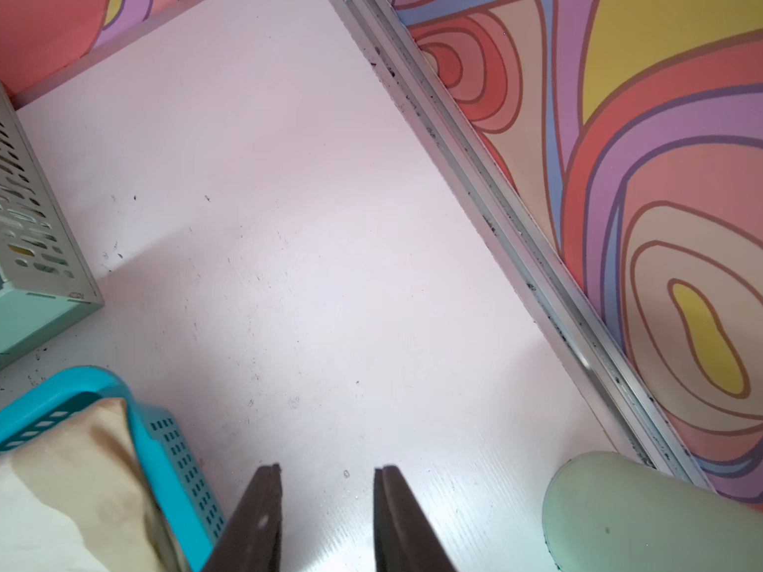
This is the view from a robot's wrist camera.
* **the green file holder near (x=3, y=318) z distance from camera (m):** 0.25
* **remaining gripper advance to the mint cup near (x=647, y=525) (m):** 0.06
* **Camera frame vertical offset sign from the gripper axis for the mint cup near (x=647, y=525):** down
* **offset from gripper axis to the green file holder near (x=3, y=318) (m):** left: 0.25, down: 0.04
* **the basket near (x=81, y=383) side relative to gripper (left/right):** left
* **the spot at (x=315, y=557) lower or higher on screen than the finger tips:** lower
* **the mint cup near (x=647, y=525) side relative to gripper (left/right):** right
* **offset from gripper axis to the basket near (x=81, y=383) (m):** left: 0.16, down: 0.05
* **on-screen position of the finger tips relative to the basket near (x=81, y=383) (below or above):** below
